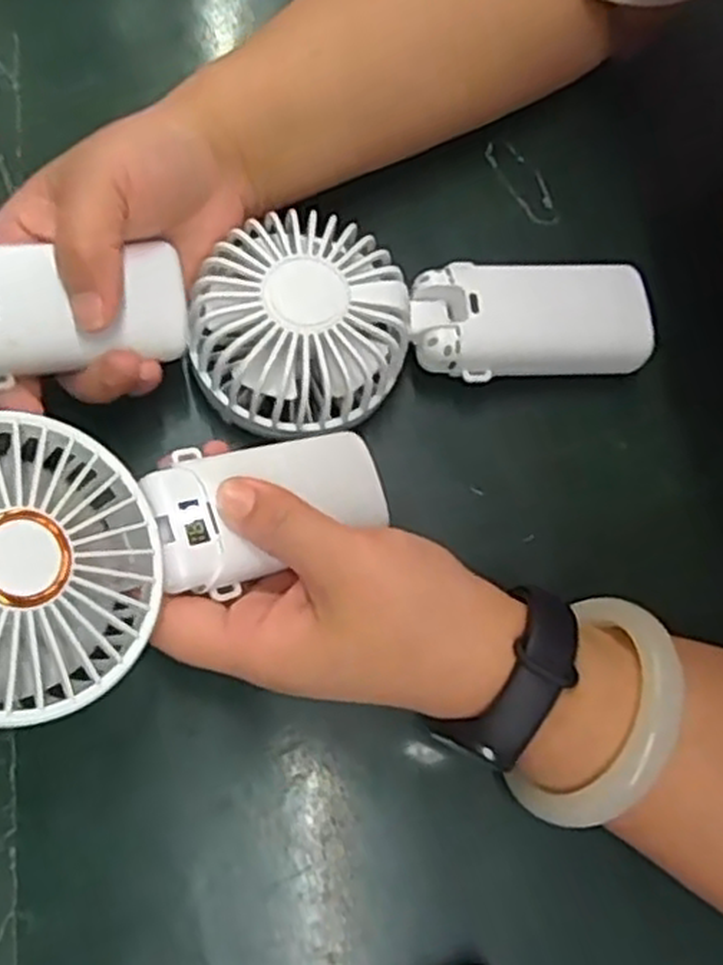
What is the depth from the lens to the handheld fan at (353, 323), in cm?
34.5
